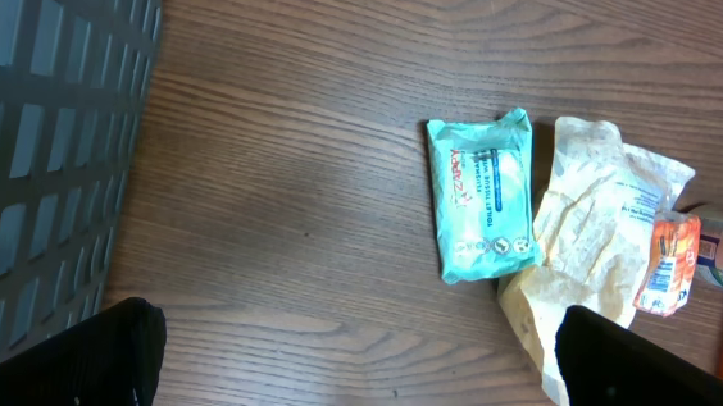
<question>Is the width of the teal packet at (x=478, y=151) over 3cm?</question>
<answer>Yes.</answer>
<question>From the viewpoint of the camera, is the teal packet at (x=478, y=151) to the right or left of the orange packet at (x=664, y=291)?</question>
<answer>Left.</answer>
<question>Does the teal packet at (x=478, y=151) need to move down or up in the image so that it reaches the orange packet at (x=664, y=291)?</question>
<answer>Down.</answer>
